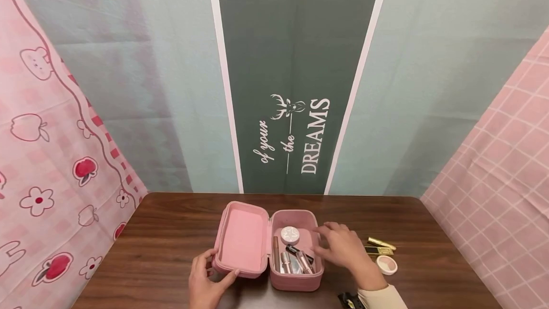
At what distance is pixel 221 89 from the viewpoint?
1.778 feet

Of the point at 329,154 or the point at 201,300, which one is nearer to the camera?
the point at 201,300

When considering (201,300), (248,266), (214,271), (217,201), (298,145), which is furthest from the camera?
(217,201)

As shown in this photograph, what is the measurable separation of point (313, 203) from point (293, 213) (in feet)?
0.525

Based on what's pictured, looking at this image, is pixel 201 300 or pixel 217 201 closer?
pixel 201 300

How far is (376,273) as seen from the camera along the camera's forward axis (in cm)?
38.7

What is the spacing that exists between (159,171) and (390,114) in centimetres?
72.8

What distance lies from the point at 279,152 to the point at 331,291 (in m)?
0.423

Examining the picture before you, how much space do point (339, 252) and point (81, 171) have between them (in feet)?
2.019

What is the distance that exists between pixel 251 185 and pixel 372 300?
505 millimetres

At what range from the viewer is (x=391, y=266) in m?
0.574

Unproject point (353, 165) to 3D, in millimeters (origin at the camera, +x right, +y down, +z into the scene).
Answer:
(256, 39, 724)

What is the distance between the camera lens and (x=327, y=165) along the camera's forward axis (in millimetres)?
721

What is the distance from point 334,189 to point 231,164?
382 mm

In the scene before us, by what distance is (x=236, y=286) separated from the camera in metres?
0.532

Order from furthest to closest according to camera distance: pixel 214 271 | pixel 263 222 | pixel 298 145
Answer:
pixel 298 145 → pixel 263 222 → pixel 214 271

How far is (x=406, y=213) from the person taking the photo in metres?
0.756

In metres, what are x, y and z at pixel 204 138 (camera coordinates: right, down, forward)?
(-0.205, -0.052, 0.638)

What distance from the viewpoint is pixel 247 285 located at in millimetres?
535

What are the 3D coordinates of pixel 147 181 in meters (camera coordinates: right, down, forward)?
(-0.446, 0.107, 0.746)

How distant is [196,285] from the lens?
0.394 m

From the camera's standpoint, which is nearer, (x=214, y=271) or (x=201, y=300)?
(x=201, y=300)

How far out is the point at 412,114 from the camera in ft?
1.993
